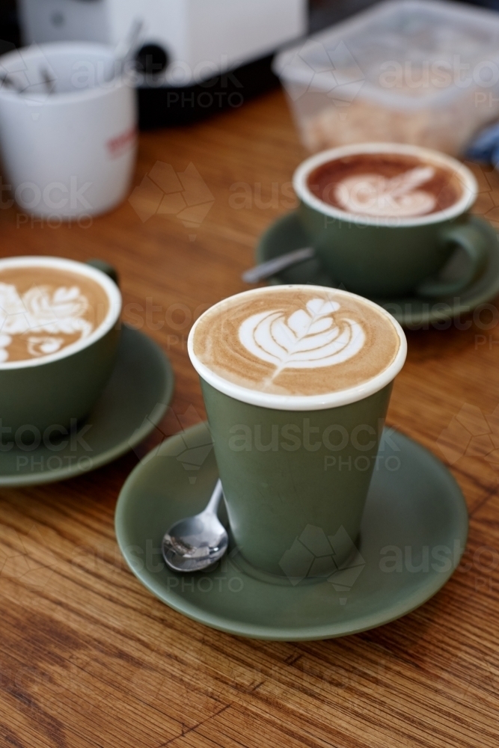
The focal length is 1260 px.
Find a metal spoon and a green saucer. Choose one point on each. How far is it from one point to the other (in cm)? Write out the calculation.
Metal spoon: at (197, 538), depth: about 53.7 cm
Green saucer: at (307, 606), depth: about 50.8 cm
Gap across the image: about 5.1 cm
Depth gap = 53.7 - 50.8 = 2.9 cm
Straight-line distance = sqrt(gap across the image^2 + depth gap^2) = sqrt(5.1^2 + 2.9^2) = 5.9 cm
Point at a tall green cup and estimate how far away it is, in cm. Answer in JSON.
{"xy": [296, 454], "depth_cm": 48.3}
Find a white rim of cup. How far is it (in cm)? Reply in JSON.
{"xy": [304, 399], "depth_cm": 46.8}
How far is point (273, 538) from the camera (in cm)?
51.3
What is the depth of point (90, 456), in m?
0.579
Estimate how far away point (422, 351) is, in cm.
68.9
